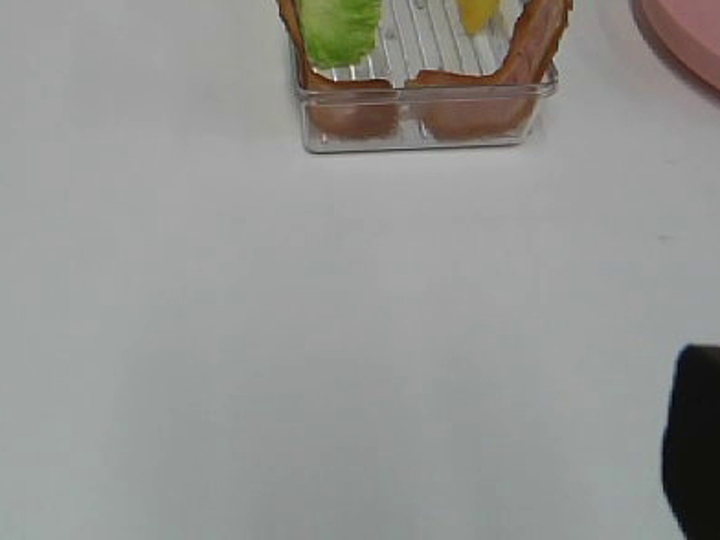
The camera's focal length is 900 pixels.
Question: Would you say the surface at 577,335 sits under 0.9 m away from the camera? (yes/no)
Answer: Yes

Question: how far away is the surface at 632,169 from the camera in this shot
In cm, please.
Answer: Roughly 49.2 cm from the viewpoint.

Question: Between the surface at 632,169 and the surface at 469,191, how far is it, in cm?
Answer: It comes to 9.1 cm.

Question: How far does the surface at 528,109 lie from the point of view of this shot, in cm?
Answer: Its depth is about 47.6 cm.

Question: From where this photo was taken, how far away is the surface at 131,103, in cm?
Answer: Close to 48.9 cm.

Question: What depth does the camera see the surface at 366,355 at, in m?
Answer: 0.414 m, roughly.

